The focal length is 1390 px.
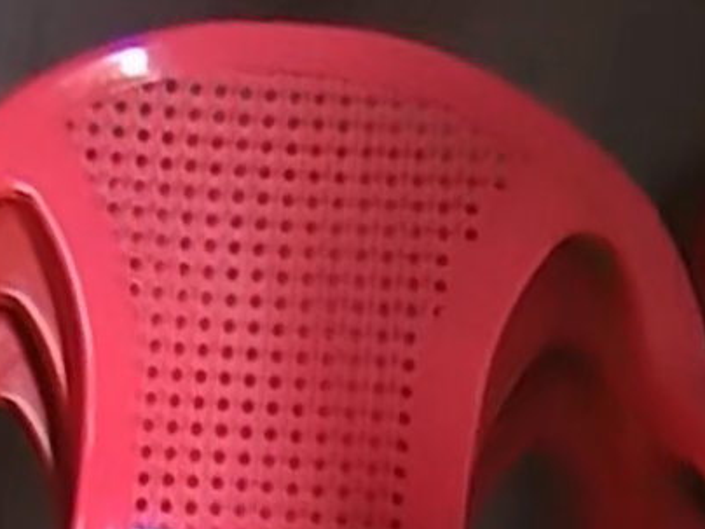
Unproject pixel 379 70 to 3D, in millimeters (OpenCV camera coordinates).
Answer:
(15, -118, 865)

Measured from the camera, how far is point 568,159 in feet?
2.89

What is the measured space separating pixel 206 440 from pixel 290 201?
0.518 ft

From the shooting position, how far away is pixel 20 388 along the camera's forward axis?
84.5 cm

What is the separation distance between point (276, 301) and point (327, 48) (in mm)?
159

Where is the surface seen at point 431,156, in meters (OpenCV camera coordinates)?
(0.047, -0.067, 0.884)

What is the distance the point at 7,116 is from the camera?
817 mm

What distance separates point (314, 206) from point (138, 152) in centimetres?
11.5

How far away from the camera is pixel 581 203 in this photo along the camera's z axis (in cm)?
87.0

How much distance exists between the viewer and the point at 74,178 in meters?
0.83

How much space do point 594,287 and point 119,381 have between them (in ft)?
0.94

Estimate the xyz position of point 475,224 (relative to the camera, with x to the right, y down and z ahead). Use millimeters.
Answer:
(72, -25, 881)

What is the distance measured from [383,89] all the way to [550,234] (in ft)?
0.43

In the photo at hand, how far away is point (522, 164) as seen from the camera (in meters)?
0.88

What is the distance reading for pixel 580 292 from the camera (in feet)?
2.85

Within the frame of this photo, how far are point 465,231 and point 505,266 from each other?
0.106 feet

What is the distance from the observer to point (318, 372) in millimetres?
878

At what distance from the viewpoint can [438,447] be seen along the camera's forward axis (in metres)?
0.87
